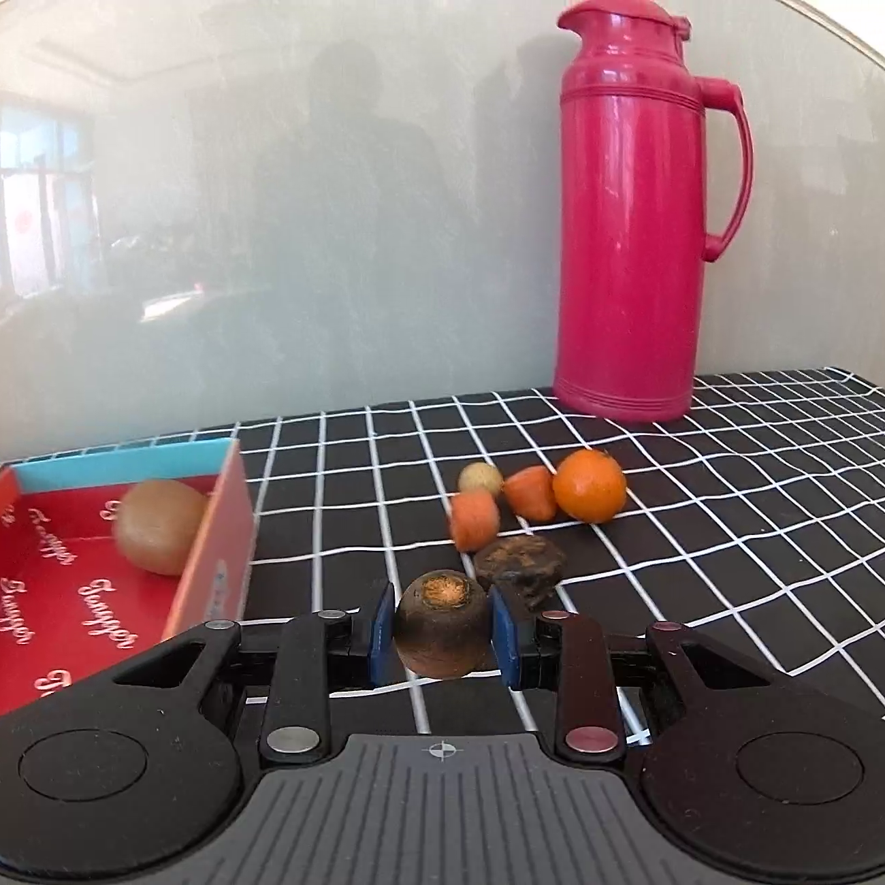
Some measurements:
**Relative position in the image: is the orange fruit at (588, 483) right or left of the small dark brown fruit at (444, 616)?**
right

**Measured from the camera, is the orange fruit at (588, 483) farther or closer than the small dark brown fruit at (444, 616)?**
farther

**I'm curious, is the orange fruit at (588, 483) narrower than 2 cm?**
nope

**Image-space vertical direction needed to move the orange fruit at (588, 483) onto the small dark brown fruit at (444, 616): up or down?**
down

